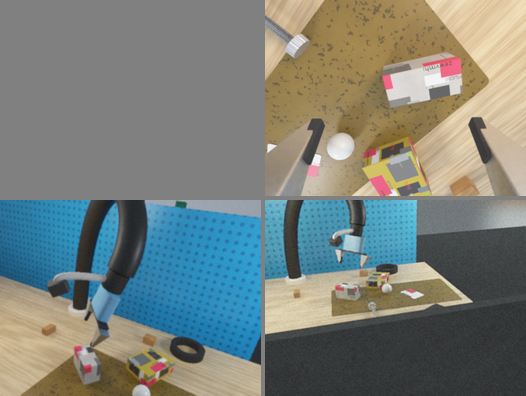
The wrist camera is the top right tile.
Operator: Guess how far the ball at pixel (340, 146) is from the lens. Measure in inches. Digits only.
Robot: 9.5
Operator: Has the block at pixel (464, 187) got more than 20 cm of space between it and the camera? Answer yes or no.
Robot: yes
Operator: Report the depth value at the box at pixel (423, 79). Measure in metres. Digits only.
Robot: 0.190
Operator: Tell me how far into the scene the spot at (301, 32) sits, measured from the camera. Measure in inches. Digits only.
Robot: 8.4
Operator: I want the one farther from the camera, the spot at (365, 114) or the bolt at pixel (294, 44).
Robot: spot at (365, 114)
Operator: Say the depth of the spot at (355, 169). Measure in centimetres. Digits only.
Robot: 30.6
